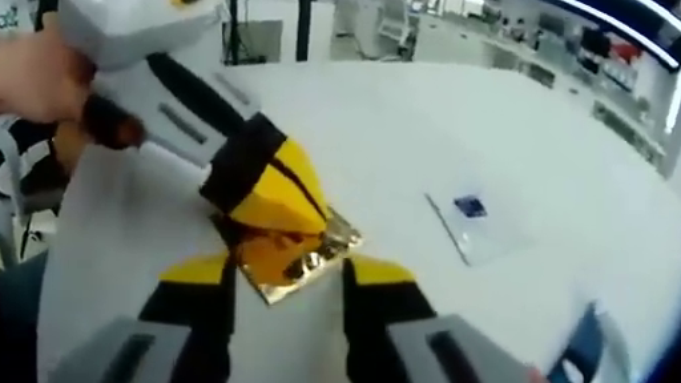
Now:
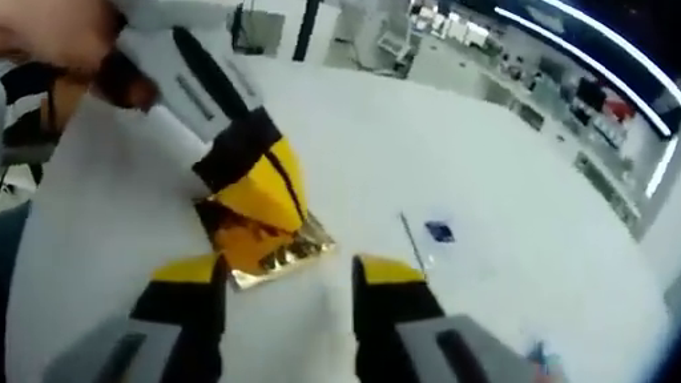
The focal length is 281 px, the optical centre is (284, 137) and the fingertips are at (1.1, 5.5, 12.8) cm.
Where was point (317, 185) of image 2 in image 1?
[335, 182]
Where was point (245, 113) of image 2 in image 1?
[241, 125]
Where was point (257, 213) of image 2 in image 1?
[276, 223]
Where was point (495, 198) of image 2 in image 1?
[520, 163]
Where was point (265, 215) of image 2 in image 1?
[284, 223]
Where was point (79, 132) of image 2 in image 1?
[87, 171]
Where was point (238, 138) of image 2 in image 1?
[237, 154]
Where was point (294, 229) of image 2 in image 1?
[319, 230]
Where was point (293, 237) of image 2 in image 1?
[320, 239]
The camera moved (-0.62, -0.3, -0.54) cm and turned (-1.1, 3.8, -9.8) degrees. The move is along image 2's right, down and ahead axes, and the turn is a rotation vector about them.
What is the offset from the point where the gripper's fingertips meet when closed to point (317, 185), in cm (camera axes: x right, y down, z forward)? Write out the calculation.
Same point in image 1: (335, 182)
Lens distortion: small
With the camera's turn undone = (335, 182) rotated by (1.1, -3.8, 9.8) degrees = (308, 182)
Disparity in x = 308 - 317 = -9 px, too small to triangulate
Depth ≈ 19.5 cm
Right of the camera = (x - centre x) · depth / focal length = (317 - 284) · 19.5 / 281 = 2.3 cm
Down from the camera = (y - centre y) · depth / focal length = (185 - 137) · 19.5 / 281 = 3.3 cm
Offset = (right, down, depth) - fingertips = (2.3, 3.3, 19.5) - (1.1, 5.5, 12.8) = (1.2, -2.2, 6.7) cm
Between the fingers? no
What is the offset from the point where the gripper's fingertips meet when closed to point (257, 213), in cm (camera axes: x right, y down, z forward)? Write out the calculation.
Same point in image 1: (276, 223)
Lens distortion: small
With the camera's turn undone = (276, 223) rotated by (1.1, -3.8, 9.8) degrees = (243, 213)
Disparity in x = 243 - 257 = -14 px
Pixels from centre = 243 - 284 = -41 px
Depth = (focal length · move right - pixels from centre · move ahead) / disparity = (281 · (-0.62) - (-41) · (-0.54)) / (-14) = (-174.22 - 22.14) / (-14) = -196.36 / (-14) = 14.0 cm
Right of the camera = (x - centre x) · depth / focal length = (257 - 284) · 14.0 / 281 = -1.3 cm
Down from the camera = (y - centre y) · depth / focal length = (213 - 137) · 14.0 / 281 = 3.8 cm
Offset = (right, down, depth) - fingertips = (-1.3, 3.8, 14.0) - (1.1, 5.5, 12.8) = (-2.4, -1.7, 1.2) cm
Between the fingers? maybe
